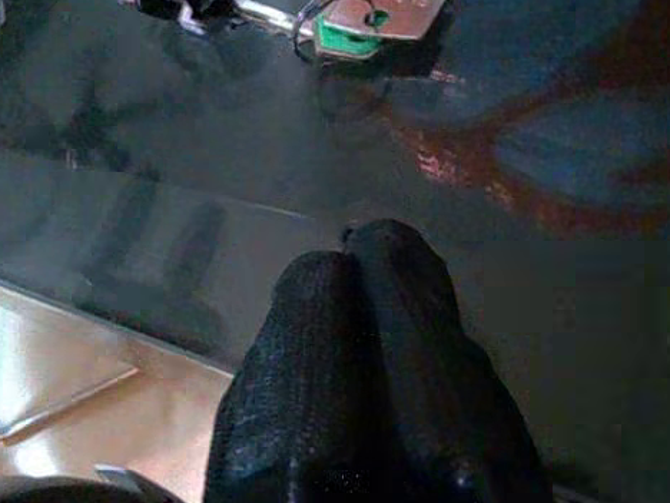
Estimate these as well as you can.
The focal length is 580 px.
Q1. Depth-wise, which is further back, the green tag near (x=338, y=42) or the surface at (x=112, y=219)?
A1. surface at (x=112, y=219)

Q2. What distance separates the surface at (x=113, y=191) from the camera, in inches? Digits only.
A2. 6.4

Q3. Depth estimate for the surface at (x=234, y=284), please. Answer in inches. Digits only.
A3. 5.2

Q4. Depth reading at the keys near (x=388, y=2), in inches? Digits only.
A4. 5.1

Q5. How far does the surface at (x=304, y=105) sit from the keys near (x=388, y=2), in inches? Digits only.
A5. 1.3

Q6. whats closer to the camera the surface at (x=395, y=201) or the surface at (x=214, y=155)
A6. surface at (x=395, y=201)

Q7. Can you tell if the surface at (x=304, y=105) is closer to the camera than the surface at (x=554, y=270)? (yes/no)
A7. No.

